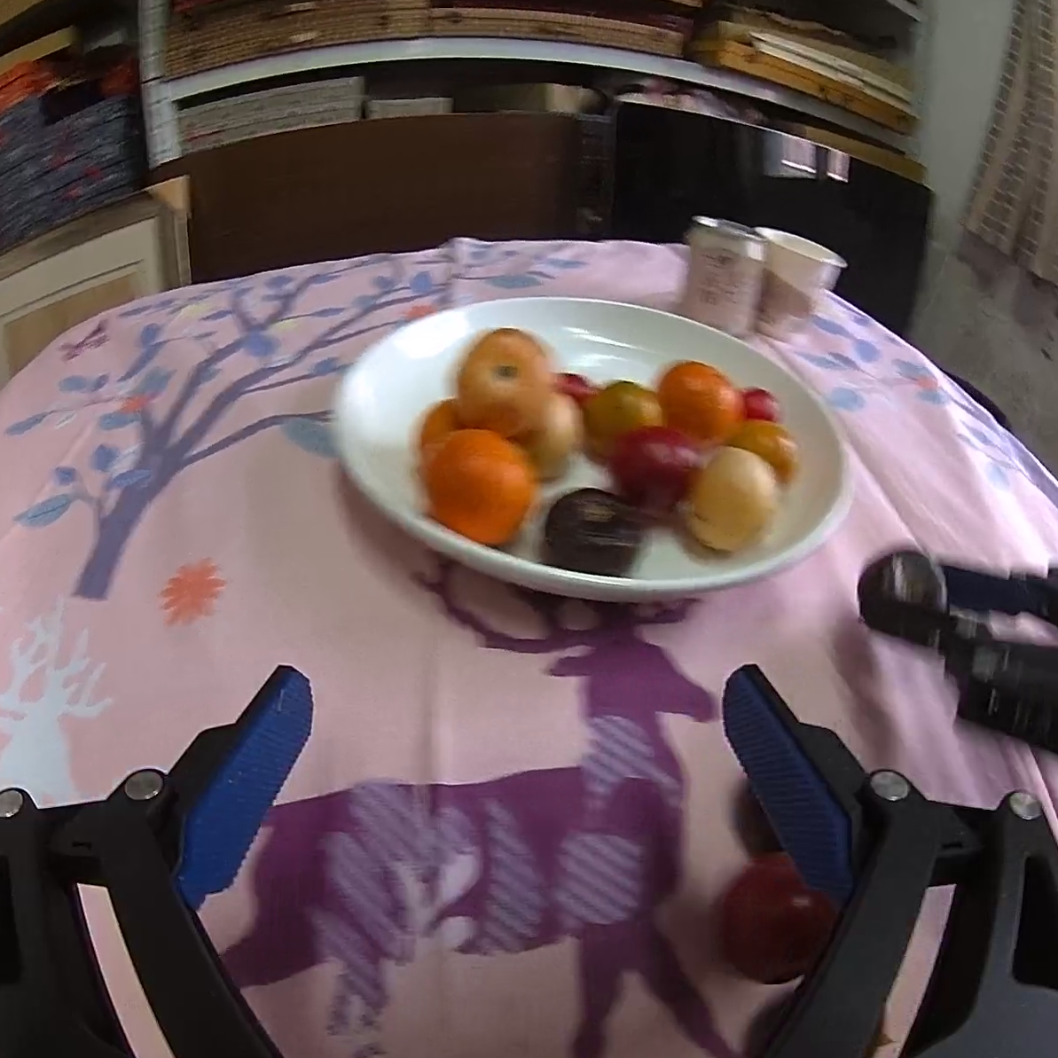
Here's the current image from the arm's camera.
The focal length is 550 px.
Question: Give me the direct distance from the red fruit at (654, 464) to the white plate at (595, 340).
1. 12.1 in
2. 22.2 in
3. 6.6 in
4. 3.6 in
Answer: 3. 6.6 in

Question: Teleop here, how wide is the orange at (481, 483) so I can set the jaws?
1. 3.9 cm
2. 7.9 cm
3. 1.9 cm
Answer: 1. 3.9 cm

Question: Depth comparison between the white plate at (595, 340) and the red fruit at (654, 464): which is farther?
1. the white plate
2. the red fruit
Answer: 1. the white plate

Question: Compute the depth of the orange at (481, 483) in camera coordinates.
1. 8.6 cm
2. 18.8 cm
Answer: 2. 18.8 cm

